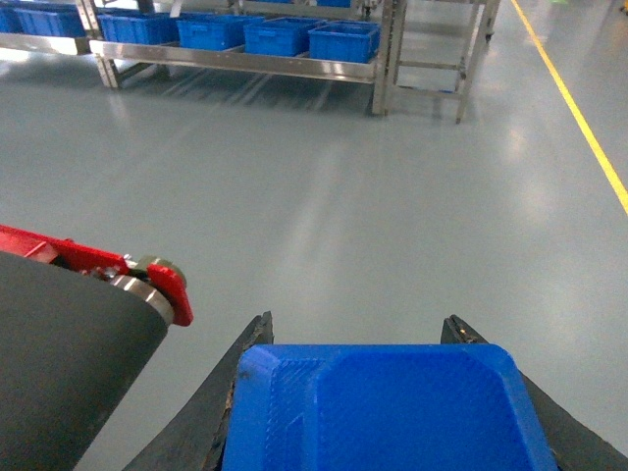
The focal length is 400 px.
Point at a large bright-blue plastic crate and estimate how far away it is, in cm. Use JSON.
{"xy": [319, 407], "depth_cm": 6.0}
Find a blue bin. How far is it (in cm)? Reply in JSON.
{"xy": [217, 31], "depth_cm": 242.8}
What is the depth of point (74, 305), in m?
0.398
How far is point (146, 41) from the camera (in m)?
2.473
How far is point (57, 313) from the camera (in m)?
0.388
